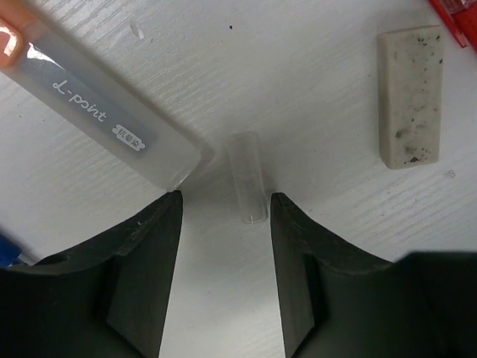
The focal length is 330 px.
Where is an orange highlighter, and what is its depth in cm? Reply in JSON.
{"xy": [9, 37], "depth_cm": 10.8}
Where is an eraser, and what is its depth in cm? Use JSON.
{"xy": [411, 54], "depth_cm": 12.0}
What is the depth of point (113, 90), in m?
0.121
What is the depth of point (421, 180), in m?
0.150
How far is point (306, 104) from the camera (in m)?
0.135
